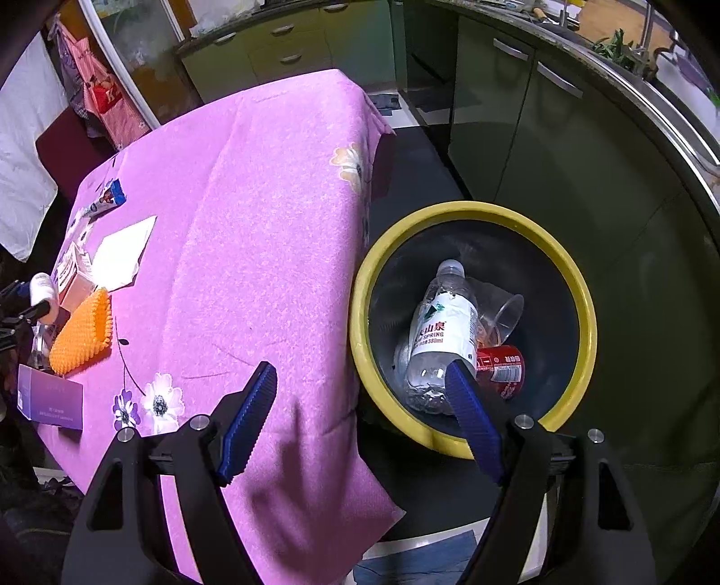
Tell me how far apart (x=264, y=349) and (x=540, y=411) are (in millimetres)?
235

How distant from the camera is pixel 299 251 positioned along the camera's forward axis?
0.20 meters

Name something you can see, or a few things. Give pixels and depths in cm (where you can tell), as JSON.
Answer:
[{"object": "yellow-rimmed bin", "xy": [581, 288], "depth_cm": 20.2}, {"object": "red can", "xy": [504, 365], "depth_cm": 26.1}, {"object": "purple box", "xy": [50, 396]}, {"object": "clear cup", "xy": [504, 315]}, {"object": "plastic water bottle", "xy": [441, 333]}]

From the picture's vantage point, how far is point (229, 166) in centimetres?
25.1

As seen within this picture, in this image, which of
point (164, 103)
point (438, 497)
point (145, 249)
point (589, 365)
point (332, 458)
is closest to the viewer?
point (332, 458)

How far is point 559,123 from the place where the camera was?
14.37 inches

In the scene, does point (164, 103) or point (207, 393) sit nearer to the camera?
point (207, 393)

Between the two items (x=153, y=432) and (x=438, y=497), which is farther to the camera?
(x=438, y=497)

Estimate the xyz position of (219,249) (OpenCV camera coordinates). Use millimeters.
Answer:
(-115, -39, 209)

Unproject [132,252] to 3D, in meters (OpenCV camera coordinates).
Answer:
(-0.253, -0.050, 0.232)

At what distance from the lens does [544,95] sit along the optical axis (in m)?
0.36

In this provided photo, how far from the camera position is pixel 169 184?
265mm

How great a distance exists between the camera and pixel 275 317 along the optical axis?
178 mm

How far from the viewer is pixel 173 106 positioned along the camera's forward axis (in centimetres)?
100.6

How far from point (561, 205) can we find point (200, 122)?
2.279 feet

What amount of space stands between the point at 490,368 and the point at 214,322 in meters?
0.26

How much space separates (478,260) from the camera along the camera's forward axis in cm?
28.2

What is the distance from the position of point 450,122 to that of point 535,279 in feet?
3.22
